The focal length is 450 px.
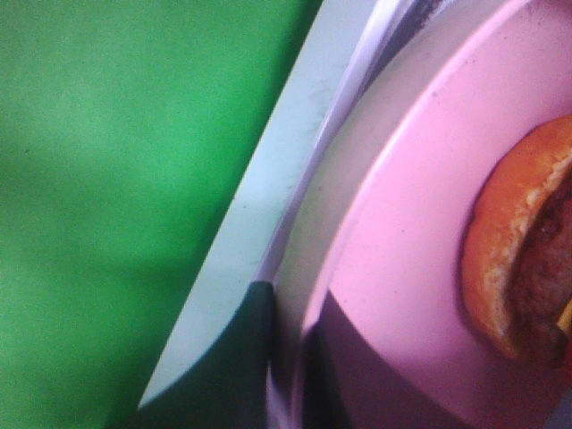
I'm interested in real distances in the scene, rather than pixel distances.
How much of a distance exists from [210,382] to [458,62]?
0.068 meters

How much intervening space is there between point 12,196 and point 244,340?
0.261 feet

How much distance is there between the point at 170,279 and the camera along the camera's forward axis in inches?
6.27

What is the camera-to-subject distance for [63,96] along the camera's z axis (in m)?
0.122

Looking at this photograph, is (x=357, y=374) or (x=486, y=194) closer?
(x=357, y=374)

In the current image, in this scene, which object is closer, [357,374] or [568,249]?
[357,374]

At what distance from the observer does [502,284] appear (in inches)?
5.94

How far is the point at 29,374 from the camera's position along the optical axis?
0.135 m

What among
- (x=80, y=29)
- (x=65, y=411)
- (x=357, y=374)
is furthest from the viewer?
(x=65, y=411)

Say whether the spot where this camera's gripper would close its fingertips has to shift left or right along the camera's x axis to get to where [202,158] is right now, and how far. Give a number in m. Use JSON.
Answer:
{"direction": "left", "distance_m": 0.029}

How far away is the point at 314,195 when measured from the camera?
0.097 m

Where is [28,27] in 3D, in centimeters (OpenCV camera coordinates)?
(-6.5, -4.3, 11.3)

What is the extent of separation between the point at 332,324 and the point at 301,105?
0.069 m

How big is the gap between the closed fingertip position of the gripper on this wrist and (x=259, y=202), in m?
0.036

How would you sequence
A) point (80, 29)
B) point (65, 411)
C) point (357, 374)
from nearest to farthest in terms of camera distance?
point (357, 374), point (80, 29), point (65, 411)

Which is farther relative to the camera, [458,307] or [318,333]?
[458,307]

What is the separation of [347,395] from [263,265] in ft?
0.218

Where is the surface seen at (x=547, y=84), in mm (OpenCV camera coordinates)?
(81, -35, 139)

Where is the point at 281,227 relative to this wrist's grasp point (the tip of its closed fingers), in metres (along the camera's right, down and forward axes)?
(-0.001, -0.023, 0.011)

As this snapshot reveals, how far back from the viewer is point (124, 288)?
0.490ft

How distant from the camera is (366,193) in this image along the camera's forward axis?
3.26 inches

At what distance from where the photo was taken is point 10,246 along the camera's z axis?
0.405ft

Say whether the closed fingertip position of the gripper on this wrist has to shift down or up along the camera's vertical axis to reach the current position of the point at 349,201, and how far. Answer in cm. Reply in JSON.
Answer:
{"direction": "up", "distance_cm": 3.1}

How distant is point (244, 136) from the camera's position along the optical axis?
0.160 metres

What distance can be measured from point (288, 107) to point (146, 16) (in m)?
0.048

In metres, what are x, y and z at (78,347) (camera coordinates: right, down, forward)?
(-0.066, 0.048, 0.144)

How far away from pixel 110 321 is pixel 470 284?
0.123 metres
